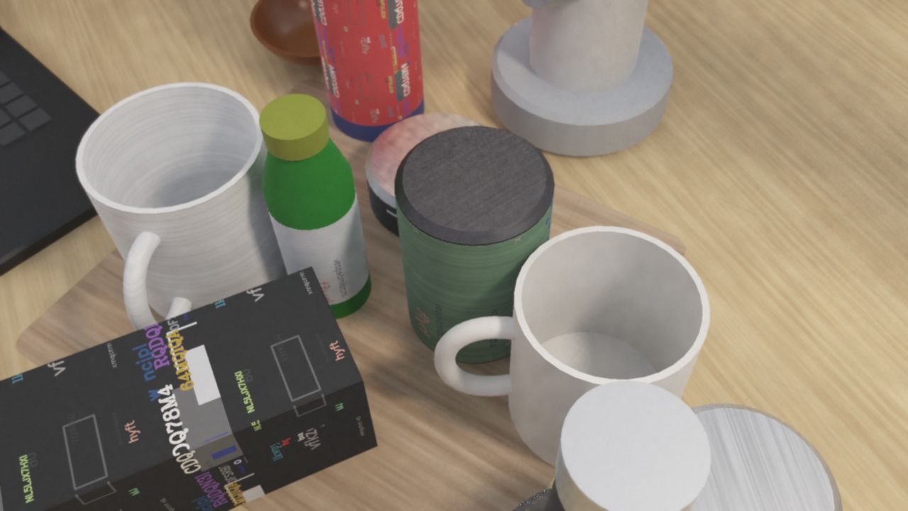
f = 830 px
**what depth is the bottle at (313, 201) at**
15.3 in

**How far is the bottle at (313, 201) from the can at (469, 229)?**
3.1 in

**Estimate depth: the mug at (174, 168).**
18.9 in

